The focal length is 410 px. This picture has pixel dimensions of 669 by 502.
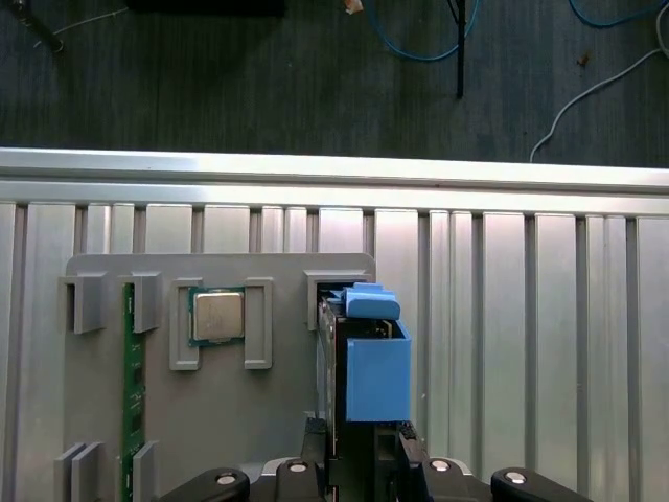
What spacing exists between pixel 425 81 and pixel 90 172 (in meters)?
1.02

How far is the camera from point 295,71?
3.571ft

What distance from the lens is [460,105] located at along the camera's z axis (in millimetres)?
1119

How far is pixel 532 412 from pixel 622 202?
17.0cm

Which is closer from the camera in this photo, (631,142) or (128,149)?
(128,149)

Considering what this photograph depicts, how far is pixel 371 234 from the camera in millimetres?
293

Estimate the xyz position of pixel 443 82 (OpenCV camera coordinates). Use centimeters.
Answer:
(29.6, -47.1, 111.8)

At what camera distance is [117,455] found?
0.869ft

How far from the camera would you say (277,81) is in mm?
1084

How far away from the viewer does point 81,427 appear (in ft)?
0.87

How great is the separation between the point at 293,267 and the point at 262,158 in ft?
0.26

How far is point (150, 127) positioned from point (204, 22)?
0.31 metres

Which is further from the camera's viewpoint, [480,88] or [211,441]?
[480,88]

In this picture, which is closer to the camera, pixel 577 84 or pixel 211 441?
pixel 211 441

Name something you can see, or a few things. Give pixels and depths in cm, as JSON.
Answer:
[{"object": "disk", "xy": [371, 370], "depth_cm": 12.1}]

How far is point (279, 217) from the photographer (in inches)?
11.29

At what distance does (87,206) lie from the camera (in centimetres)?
27.7

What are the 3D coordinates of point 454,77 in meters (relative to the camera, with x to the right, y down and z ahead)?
(0.326, -0.484, 1.121)
